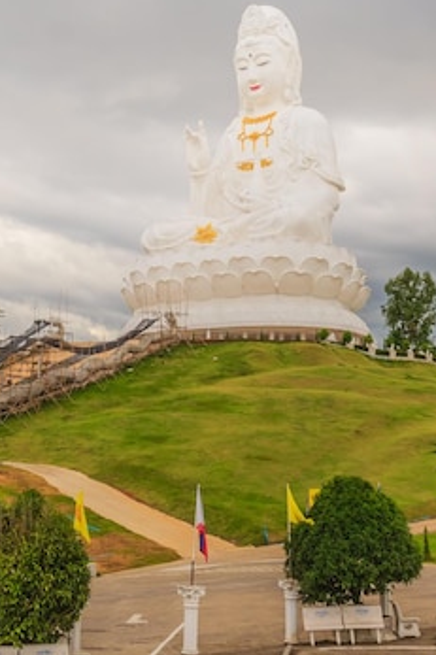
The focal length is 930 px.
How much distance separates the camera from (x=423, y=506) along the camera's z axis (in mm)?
25892

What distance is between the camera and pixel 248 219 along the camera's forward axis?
51.8 m

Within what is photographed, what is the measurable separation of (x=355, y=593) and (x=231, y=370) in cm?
2900

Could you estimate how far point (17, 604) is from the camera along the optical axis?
34.6ft

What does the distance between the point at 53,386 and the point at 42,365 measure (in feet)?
13.7

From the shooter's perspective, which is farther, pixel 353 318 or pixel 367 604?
pixel 353 318

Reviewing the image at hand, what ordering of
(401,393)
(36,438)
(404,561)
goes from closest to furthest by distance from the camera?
(404,561) → (36,438) → (401,393)

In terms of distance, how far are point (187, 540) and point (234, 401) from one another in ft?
36.5

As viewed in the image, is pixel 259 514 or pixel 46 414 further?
pixel 46 414

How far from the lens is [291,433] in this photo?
1240 inches

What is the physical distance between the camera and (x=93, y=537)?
23276 mm

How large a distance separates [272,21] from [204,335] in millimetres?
19313

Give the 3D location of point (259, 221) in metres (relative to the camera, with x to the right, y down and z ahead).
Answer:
(2.31, -5.90, 51.50)

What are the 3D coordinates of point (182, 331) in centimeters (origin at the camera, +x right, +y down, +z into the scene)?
(-192, 18, 4959)

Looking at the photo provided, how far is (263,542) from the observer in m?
24.4

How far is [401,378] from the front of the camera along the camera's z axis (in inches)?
1705

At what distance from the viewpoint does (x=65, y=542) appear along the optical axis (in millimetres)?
11146

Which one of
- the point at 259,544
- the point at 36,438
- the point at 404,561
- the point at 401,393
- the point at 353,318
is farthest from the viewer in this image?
the point at 353,318

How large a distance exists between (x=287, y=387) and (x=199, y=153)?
868 inches

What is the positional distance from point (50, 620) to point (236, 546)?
13.8 metres

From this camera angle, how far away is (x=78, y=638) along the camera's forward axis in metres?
12.2

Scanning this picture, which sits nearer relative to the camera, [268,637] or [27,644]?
[27,644]

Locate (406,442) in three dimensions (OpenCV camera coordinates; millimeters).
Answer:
(6093, 3689, 30681)
